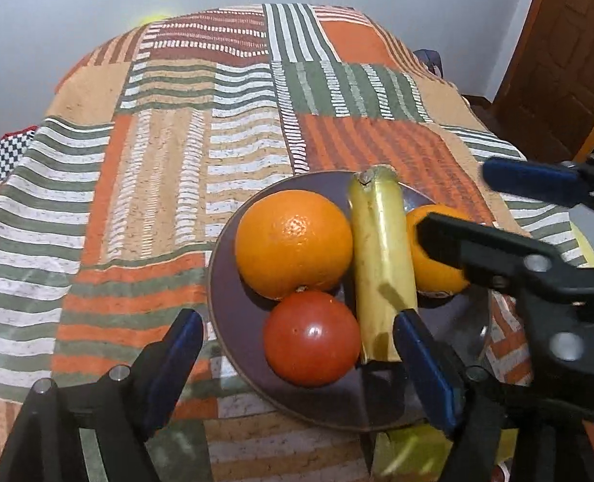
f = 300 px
### Does the gap between the lens and pixel column 474, row 59 exceed 30 in? Yes or no?
yes

### What distance is pixel column 530, row 141 from the camera at?
roughly 57.6 in

### Of the two, pixel column 378, row 144 and pixel column 500, row 36, which one is farther back?
pixel column 500, row 36

### I'd like the distance from the camera to pixel column 49, row 248.
roughly 7.4 in

### I'm trying to tell which is farther from the camera, pixel column 508, row 184 or pixel column 396, row 218.
pixel column 396, row 218

